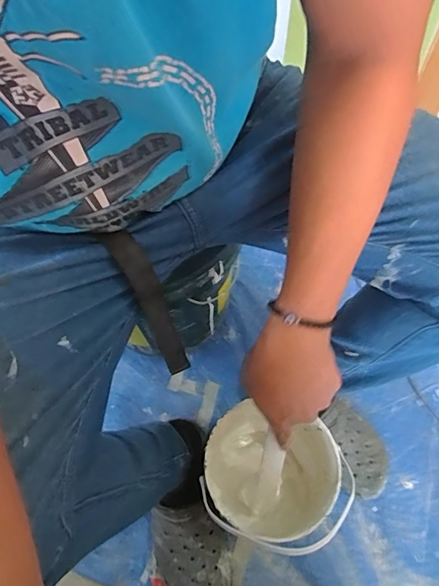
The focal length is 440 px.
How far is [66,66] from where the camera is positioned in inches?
8.31

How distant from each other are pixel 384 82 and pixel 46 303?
29.6 centimetres

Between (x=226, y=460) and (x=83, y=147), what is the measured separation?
1.858 ft

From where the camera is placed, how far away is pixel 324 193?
325mm

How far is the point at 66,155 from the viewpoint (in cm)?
28.1

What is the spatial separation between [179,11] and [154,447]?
0.500 meters

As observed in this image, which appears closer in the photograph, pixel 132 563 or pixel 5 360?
pixel 5 360

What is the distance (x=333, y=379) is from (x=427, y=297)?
12.2 centimetres

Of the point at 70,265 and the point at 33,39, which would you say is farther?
the point at 70,265

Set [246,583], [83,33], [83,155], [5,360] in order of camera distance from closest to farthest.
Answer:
[83,33] → [83,155] → [5,360] → [246,583]

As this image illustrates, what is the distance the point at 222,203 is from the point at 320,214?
9.9cm

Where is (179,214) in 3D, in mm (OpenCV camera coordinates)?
(-35, -70, 386)

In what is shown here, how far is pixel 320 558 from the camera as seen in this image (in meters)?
0.671

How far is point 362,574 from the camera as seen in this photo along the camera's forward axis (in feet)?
2.166

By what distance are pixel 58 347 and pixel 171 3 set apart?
253 millimetres

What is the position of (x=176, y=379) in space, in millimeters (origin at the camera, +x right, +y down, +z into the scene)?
(-81, 163, 815)

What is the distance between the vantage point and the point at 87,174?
0.298m

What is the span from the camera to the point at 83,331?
1.202 feet

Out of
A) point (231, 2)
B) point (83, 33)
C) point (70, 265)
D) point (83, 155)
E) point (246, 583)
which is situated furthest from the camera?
point (246, 583)

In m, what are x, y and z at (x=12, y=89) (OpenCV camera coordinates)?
(-0.110, -0.108, 0.232)

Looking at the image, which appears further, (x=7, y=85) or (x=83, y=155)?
(x=83, y=155)

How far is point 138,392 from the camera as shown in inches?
31.69

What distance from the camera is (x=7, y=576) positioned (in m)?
0.213
